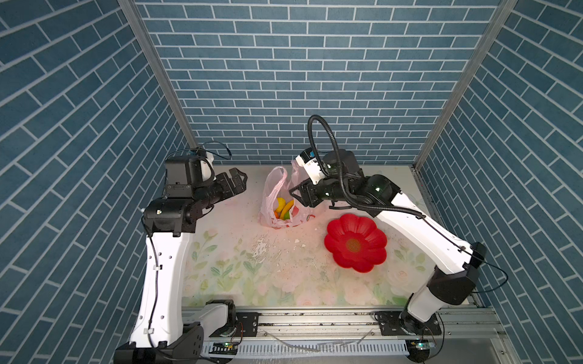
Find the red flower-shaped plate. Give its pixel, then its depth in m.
(356, 242), 0.947 m
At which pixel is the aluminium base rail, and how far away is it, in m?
(359, 335), 0.744 m
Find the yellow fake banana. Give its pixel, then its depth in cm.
(281, 207), 101.1 cm
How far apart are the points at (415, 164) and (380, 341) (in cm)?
90.8
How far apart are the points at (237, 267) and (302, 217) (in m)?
0.323
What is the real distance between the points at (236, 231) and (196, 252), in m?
0.173
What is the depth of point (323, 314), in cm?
78.7
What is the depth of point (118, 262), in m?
0.680
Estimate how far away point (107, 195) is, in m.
0.642
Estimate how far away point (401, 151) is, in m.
1.208
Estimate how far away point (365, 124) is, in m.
1.071
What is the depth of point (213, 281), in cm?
85.1
